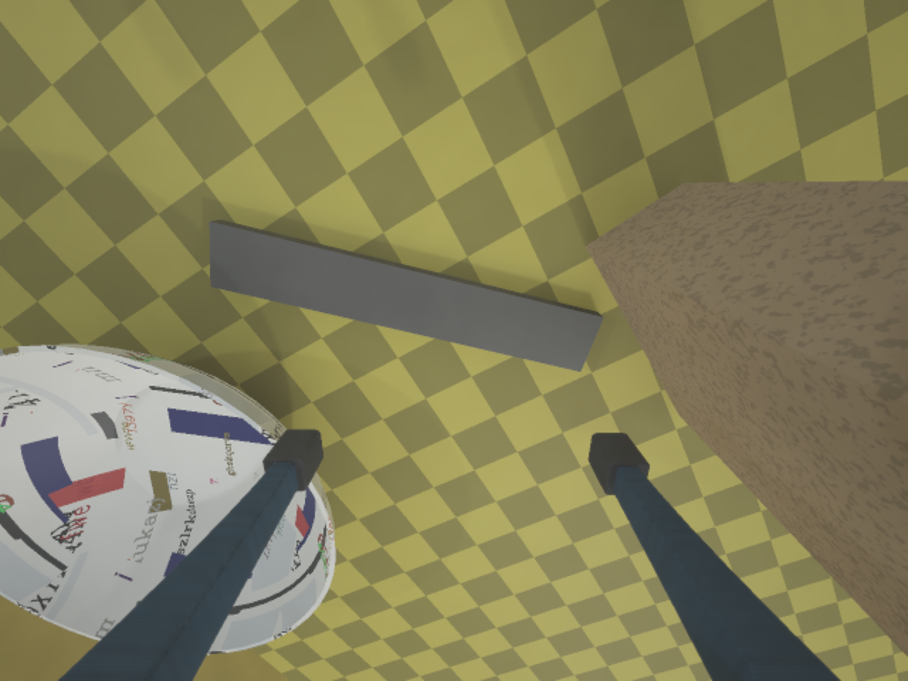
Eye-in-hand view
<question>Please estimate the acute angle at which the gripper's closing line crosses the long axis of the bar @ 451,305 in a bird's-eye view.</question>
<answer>13°</answer>
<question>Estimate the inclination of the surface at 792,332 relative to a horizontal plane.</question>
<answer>90°</answer>
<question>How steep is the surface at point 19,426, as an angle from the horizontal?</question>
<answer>49°</answer>
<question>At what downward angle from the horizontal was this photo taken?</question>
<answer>67°</answer>
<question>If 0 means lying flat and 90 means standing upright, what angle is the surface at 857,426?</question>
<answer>90°</answer>
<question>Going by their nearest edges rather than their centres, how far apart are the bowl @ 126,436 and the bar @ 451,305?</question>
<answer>4.2 cm</answer>
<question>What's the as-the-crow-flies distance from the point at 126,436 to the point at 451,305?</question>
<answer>22.3 cm</answer>
